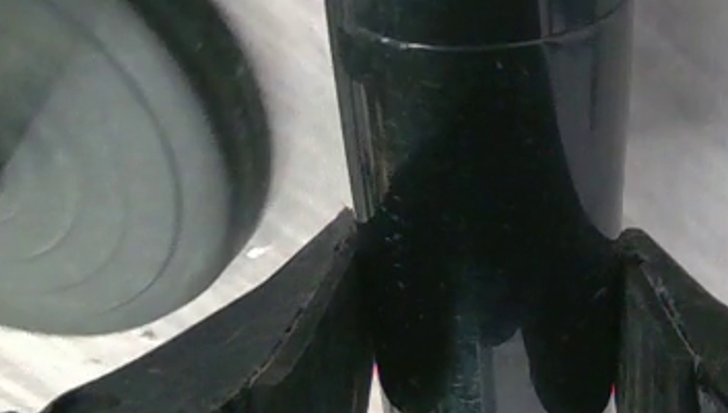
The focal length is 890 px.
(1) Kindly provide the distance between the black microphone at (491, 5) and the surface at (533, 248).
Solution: About 3.2 centimetres
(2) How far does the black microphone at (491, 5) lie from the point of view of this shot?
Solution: About 8.9 centimetres
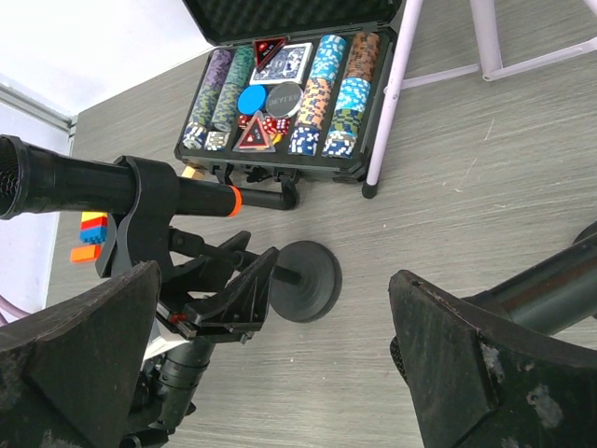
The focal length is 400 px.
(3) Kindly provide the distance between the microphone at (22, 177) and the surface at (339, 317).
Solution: About 38.8 centimetres
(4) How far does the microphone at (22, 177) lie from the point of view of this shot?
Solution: About 21.5 centimetres
